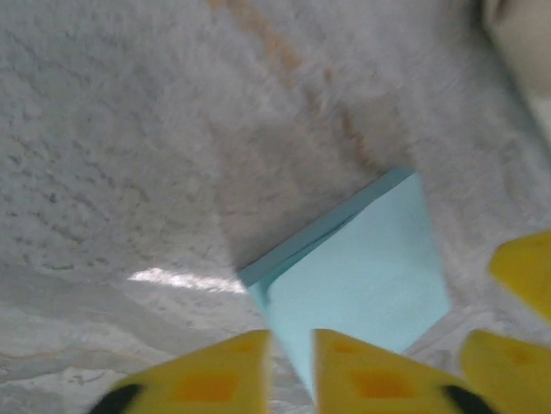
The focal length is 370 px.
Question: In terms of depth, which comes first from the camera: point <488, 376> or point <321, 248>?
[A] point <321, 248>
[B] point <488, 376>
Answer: B

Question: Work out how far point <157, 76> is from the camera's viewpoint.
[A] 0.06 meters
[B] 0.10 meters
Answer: B

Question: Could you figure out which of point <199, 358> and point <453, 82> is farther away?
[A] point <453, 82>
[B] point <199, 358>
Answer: A

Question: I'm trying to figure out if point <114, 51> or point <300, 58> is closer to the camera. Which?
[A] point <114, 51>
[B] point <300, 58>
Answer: A

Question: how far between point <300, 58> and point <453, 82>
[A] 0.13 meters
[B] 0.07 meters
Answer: B

